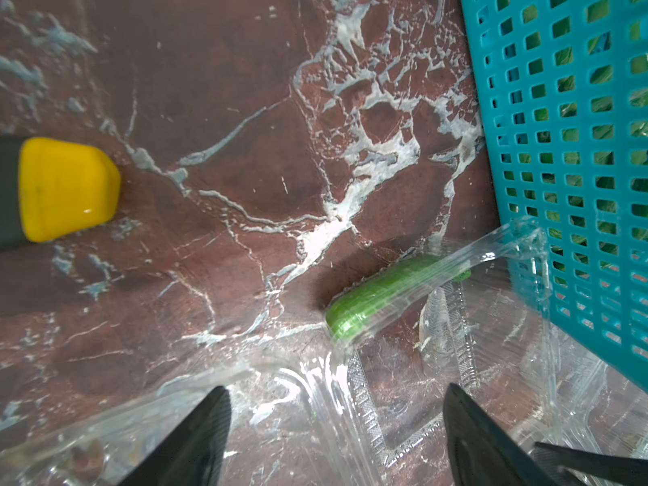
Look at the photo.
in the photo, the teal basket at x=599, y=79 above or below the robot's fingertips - above
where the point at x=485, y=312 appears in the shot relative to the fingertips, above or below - above
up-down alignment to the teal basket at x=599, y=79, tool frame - 9.4 centimetres up
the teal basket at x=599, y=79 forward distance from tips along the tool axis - 7.1 centimetres
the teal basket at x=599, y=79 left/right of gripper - right
